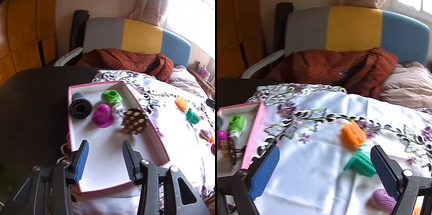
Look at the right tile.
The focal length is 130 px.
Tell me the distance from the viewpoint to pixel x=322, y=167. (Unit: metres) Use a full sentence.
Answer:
From the lens, pixel x=322, y=167 is about 0.238 m away.
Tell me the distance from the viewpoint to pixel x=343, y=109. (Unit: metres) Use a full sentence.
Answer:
From the lens, pixel x=343, y=109 is about 0.365 m away.
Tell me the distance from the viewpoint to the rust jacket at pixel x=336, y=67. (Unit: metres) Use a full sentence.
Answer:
From the lens, the rust jacket at pixel x=336, y=67 is about 0.631 m away.
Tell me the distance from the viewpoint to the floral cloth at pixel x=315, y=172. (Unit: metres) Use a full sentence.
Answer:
From the lens, the floral cloth at pixel x=315, y=172 is about 0.227 m away.
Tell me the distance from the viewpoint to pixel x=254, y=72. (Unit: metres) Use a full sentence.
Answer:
From the lens, pixel x=254, y=72 is about 0.731 m away.
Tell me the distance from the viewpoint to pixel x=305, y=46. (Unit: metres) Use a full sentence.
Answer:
From the lens, pixel x=305, y=46 is about 0.898 m away.
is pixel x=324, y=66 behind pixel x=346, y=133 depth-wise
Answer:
yep
